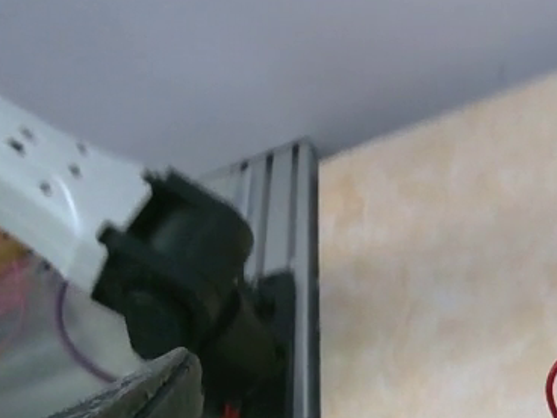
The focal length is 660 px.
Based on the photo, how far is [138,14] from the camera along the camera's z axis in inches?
25.67

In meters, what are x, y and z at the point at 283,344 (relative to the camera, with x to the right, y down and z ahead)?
(0.005, 0.097, 0.467)

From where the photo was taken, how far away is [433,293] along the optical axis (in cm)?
44.8

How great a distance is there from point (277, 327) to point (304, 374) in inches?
2.08

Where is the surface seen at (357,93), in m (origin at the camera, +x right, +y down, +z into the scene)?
(0.083, -0.117, 0.675)

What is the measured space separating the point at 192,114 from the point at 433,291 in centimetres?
35.5

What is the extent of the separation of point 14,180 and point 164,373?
0.869ft

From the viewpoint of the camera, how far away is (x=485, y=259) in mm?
448

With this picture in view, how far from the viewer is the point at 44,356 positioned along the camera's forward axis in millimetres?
603

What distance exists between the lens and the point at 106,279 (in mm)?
376

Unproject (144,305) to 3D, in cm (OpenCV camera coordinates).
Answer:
(-7.1, 5.3, 37.2)

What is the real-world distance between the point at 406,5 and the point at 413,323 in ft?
1.079

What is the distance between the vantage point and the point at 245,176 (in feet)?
2.318

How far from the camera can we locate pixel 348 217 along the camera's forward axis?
1.861 feet

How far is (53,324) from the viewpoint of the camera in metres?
0.638

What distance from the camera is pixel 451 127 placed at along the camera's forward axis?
604 millimetres

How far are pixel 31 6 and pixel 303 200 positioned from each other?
299 millimetres

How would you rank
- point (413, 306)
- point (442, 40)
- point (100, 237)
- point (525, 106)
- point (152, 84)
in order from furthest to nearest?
point (152, 84)
point (442, 40)
point (525, 106)
point (413, 306)
point (100, 237)

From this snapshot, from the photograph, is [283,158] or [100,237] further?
[283,158]

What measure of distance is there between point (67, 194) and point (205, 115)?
0.347 metres

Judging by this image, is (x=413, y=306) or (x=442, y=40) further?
(x=442, y=40)

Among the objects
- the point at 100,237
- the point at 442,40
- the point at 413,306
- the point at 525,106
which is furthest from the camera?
the point at 442,40

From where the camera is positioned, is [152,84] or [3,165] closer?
[3,165]
